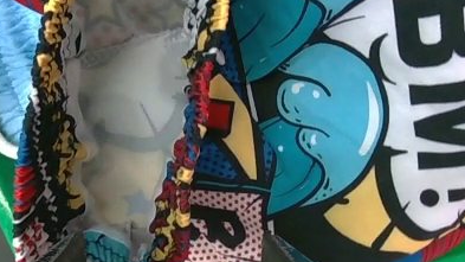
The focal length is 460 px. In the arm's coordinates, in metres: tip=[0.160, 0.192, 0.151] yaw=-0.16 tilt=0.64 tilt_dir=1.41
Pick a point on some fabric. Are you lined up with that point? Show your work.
Fabric: at (366, 37)
Where the gripper would land, going straight down: (174, 162)
Gap right in the image ~ 0.069 m
Gap up in the image ~ 0.066 m
Image right, in the arm's axes = (cos(yaw), sin(yaw)) = (cos(-0.16), sin(-0.16)) = (0.987, -0.159)
Image up, in the arm's axes = (-sin(yaw), cos(yaw)) = (0.159, 0.987)
Move = gap right * image right + gap up * image up = 0.069 * (0.987, -0.159) + 0.066 * (0.159, 0.987) = (0.079, 0.054) m
New position = tip + move = (0.160, 0.192) + (0.079, 0.054) = (0.239, 0.246) m
Distance to move = sqrt(0.079**2 + 0.054**2) = 0.096 m
Lined up (within 0.02 m)? 0.096 >= 0.02, so no
